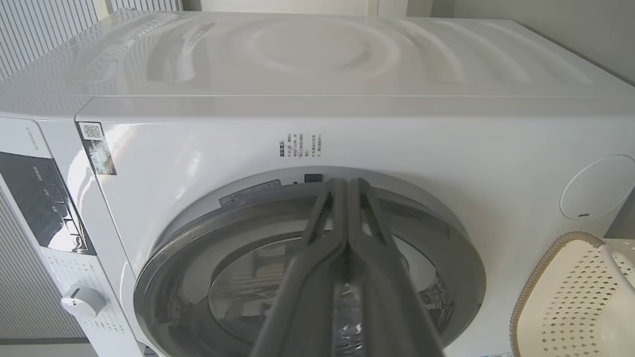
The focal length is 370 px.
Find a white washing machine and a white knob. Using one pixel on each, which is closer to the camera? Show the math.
White washing machine: pixel (164, 138), depth ≈ 39.8 cm
White knob: pixel (84, 300), depth ≈ 52.1 cm
Depths: 39.8 < 52.1
Closer to the camera: white washing machine
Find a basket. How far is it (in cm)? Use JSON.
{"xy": [634, 330], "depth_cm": 53.4}
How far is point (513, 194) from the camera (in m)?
0.484
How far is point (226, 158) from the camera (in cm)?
42.1
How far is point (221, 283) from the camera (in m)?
0.505
